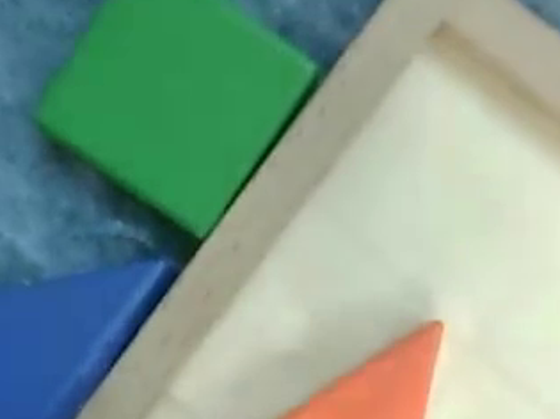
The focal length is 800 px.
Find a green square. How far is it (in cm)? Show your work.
Pixel: (176, 87)
Edge pixels: (87, 32), (263, 155)
Size in the image = sqrt((263 - 87)^2 + (155 - 32)^2) = 215 px
Actual size: about 3.5 cm
Depth = focal length * actual size / size in the image = 800 * 3.5 / 215 = 13.0 cm
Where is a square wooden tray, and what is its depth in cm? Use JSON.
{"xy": [253, 229], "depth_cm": 13.6}
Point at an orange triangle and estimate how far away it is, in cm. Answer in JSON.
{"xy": [354, 412], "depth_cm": 14.2}
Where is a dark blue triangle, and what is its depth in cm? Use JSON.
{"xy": [8, 393], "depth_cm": 13.5}
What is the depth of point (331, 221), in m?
0.143
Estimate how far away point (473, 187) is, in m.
0.142
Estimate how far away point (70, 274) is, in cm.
13.8
